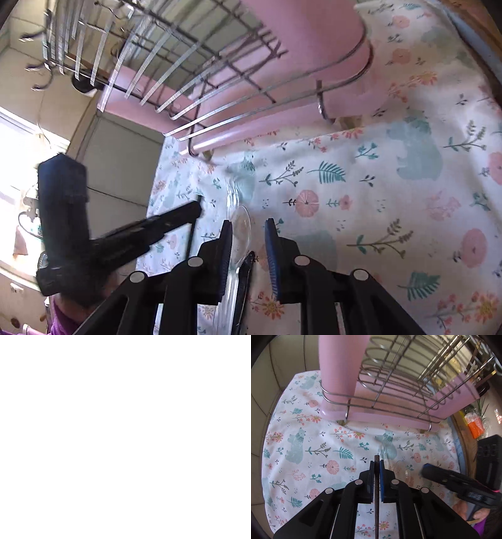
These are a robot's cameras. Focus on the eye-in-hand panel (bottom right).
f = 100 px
In the real scene, the pink tray at <392, 420> and the surface at <310, 413> are separated by 6.1 inches, point to point.
The vector from the floral cloth at <303, 448> to the pink utensil cup at <342, 366> has a length of 5.3 inches.
The z-distance from the camera to the pink tray at <392, 420> is 6.6 inches.
Looking at the pink utensil cup at <342, 366> and the floral cloth at <303, 448>, the camera sits closer to the pink utensil cup.
From the viewpoint of this photo, the surface at <449, 458> is 8.5 inches away.
